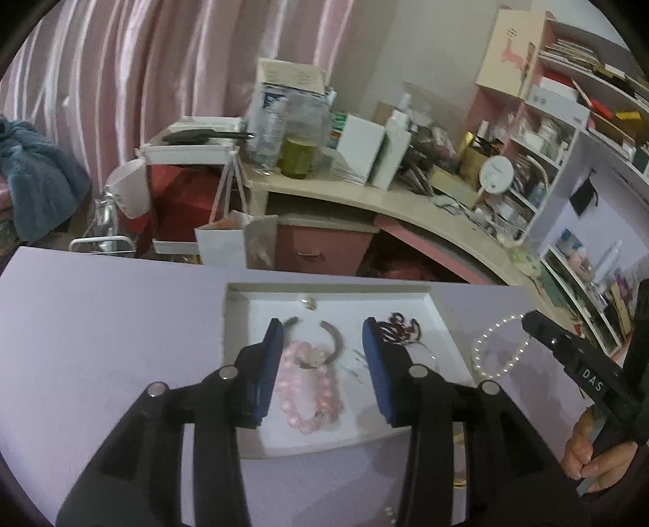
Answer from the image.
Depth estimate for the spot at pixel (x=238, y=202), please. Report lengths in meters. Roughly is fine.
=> I'd say 0.56 meters.
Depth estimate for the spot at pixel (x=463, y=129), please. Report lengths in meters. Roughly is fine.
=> I'd say 0.92 meters.
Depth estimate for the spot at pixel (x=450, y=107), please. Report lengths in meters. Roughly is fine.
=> I'd say 0.84 meters.
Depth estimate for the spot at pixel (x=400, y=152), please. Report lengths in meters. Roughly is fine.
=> I'd say 0.65 meters.
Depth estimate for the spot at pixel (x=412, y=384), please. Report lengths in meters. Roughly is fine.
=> I'd say 0.07 meters.
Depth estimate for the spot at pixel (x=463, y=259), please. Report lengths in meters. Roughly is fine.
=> I'd say 0.68 meters.
